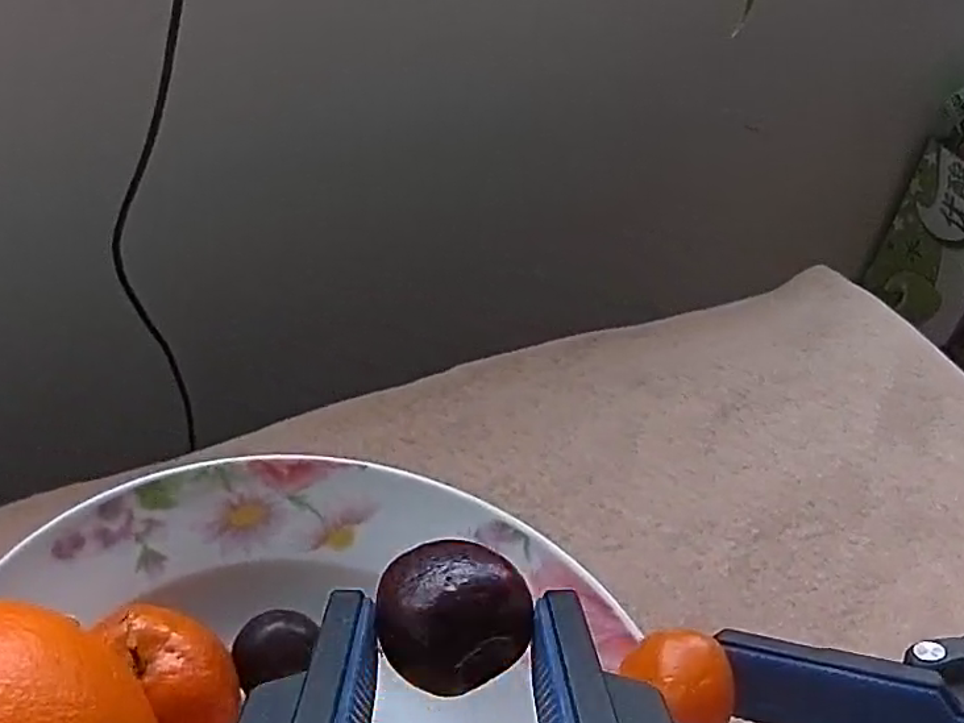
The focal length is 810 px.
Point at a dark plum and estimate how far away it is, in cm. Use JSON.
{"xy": [452, 603], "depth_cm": 11.4}
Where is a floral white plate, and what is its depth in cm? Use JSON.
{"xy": [224, 539], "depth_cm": 20.1}
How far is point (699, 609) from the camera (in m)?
0.23
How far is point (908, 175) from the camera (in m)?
0.67
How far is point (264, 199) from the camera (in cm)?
36.3
